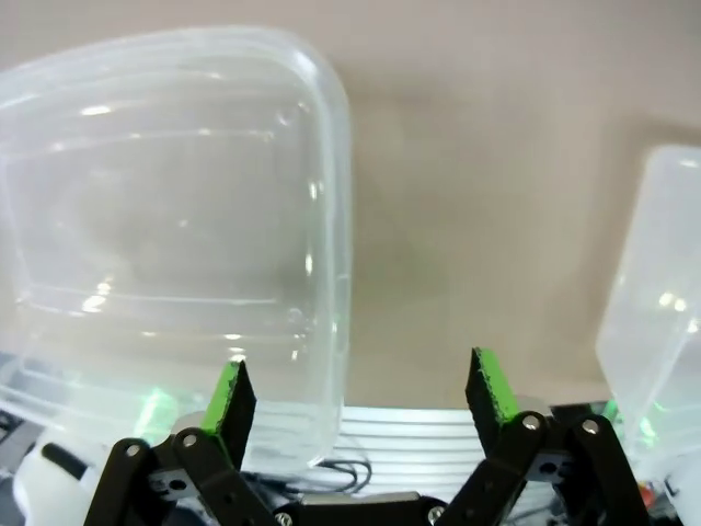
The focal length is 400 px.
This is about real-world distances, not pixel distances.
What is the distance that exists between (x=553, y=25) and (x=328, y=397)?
0.294 metres

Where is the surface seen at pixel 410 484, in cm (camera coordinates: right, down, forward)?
(9.4, 34.0, 56.5)

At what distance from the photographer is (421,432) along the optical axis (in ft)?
1.669

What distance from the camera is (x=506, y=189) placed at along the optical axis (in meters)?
0.218

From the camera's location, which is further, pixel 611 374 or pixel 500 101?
pixel 611 374

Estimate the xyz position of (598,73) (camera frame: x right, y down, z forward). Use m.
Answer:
(0.146, -0.116, 0.182)

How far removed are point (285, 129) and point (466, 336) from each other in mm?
178

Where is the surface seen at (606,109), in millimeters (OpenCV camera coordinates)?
(154, -97, 191)

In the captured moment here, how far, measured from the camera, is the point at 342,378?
0.911 ft

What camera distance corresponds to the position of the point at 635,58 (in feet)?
0.570

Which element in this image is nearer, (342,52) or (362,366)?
(342,52)

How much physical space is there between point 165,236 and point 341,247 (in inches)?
4.54

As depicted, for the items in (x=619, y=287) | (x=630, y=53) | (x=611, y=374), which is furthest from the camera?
(x=611, y=374)

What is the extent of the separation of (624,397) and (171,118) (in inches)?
16.52

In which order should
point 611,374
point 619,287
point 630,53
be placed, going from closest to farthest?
point 630,53 < point 619,287 < point 611,374

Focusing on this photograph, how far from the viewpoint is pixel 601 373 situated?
0.909 ft

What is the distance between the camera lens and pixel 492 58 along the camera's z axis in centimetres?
18.6

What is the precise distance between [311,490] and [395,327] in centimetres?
45.2

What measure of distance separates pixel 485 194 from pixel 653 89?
13.9 centimetres

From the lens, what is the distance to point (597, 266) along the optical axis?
0.236 meters

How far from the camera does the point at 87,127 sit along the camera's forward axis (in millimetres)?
209

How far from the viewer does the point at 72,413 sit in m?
0.369

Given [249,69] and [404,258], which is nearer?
[249,69]
